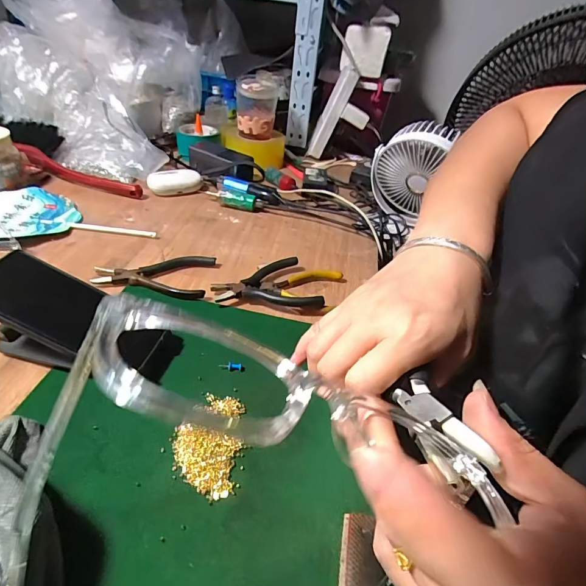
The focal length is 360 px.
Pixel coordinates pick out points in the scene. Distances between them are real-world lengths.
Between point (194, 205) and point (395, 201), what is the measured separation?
1.115 feet

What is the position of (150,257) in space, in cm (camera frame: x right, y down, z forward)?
(-18.9, -4.5, 46.8)

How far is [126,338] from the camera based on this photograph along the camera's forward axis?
32.3 centimetres

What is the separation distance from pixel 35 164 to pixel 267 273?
1.594 feet

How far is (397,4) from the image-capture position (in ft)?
3.164

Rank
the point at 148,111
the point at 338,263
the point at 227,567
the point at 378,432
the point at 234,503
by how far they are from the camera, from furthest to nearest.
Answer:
the point at 148,111
the point at 338,263
the point at 234,503
the point at 227,567
the point at 378,432

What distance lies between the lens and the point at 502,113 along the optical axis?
310 mm

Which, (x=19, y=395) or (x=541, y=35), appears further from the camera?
(x=541, y=35)

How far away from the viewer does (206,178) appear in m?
0.660

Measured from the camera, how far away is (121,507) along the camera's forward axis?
0.241 metres

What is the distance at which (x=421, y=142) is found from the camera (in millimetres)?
523

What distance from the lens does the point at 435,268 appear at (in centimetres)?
20.5

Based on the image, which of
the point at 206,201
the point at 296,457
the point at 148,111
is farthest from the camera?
the point at 148,111

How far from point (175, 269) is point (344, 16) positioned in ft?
3.104

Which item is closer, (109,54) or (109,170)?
(109,170)

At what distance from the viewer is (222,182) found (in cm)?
63.9

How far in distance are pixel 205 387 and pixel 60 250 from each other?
0.299 meters

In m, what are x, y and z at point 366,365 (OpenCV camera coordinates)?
(0.037, 0.037, 0.181)

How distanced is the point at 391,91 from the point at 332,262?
0.565 meters

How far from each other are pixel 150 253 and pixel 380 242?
0.348 metres

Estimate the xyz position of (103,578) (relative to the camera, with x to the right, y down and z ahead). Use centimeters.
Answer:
(-12.0, 18.1, 20.7)

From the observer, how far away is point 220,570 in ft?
0.727
